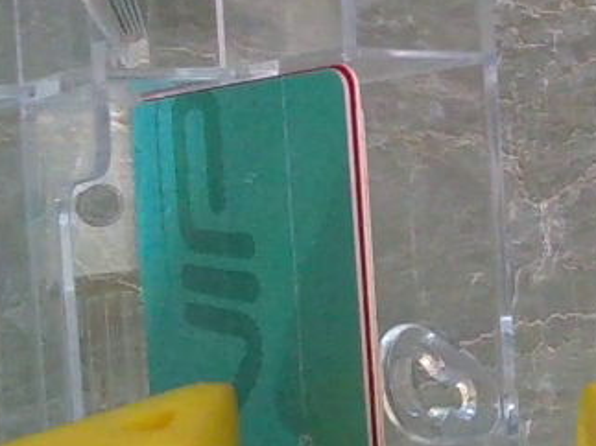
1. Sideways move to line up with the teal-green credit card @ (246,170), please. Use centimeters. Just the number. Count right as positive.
-2.1
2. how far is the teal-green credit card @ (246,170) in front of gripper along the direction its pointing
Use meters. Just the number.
0.013
